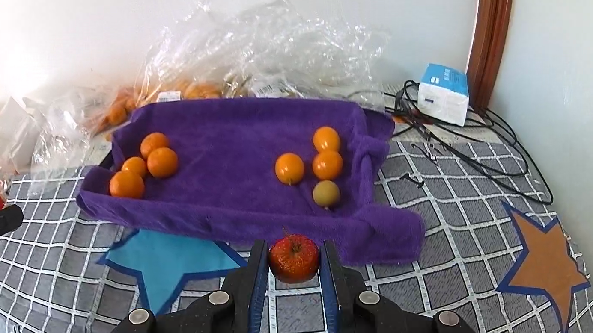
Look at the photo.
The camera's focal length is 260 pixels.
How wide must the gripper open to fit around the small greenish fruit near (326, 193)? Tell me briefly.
Measured across, the small greenish fruit near (326, 193) comes to 2.6cm.
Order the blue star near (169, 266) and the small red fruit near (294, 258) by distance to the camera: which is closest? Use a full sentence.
Of the small red fruit near (294, 258) and the blue star near (169, 266), the one nearer the lens is the small red fruit.
